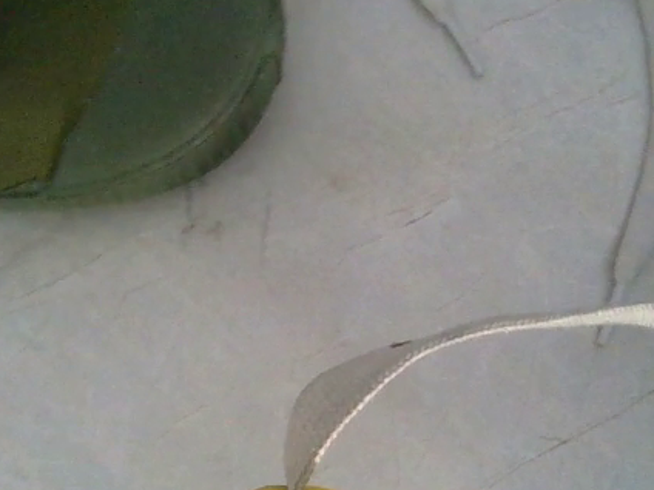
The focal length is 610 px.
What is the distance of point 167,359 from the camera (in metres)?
0.180

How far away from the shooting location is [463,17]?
0.637ft

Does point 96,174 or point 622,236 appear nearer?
point 96,174

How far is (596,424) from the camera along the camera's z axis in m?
0.183

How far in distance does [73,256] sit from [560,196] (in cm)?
15.0

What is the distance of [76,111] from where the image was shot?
14.7 centimetres

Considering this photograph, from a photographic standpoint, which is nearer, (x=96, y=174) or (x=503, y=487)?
(x=96, y=174)

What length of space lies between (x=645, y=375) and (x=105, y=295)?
0.166m

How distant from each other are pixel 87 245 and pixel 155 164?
0.047 metres

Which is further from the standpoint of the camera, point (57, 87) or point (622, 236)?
point (622, 236)

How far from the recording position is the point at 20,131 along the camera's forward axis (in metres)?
0.147

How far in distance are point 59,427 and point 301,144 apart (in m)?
0.115

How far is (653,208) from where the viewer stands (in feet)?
0.619

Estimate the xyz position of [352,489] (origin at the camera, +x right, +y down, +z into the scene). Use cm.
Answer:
(0.8, 7.4, 17.8)

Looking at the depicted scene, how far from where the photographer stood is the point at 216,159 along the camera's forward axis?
167 mm

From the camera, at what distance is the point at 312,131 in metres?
0.189

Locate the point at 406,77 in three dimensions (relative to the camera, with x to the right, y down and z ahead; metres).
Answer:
(0.024, -0.051, 0.191)

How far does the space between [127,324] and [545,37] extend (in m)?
0.155

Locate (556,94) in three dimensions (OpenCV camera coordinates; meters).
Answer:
(0.069, -0.045, 0.192)

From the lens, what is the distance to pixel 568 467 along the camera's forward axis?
181 mm

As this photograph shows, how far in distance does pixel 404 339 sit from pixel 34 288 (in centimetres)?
11.5
